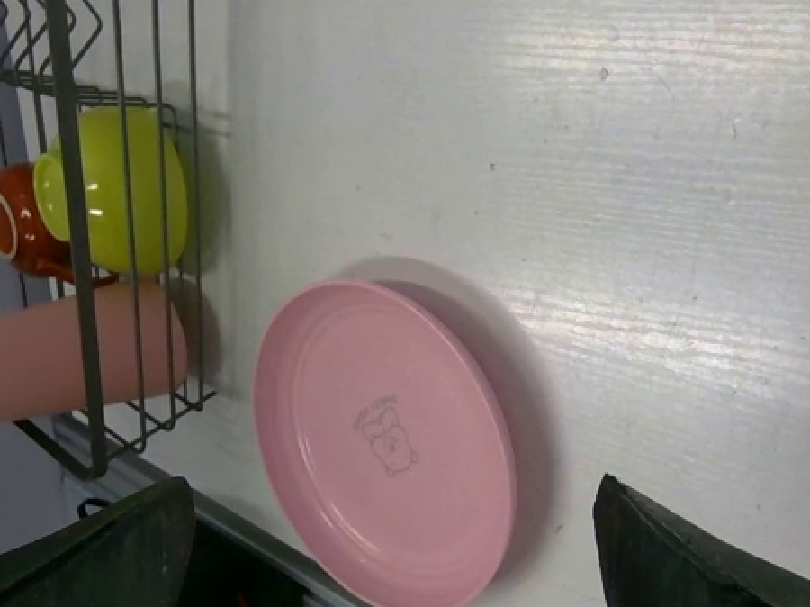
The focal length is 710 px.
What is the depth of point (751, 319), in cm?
27.2
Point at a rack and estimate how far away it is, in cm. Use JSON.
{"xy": [24, 35], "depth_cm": 56.1}
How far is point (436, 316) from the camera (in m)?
0.373
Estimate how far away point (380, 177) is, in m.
0.371
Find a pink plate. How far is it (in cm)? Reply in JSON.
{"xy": [384, 438], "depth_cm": 41.8}
